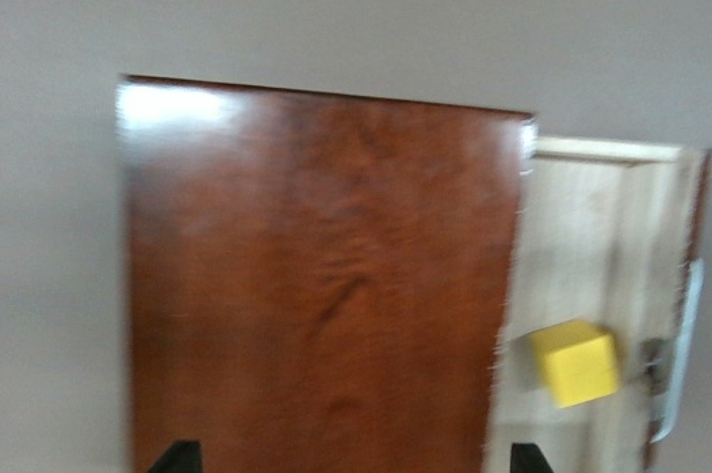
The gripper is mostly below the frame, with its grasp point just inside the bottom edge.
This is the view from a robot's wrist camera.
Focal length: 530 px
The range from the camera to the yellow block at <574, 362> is 411mm.
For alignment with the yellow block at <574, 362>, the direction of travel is right.
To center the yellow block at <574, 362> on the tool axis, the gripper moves 156mm right and 31mm down.
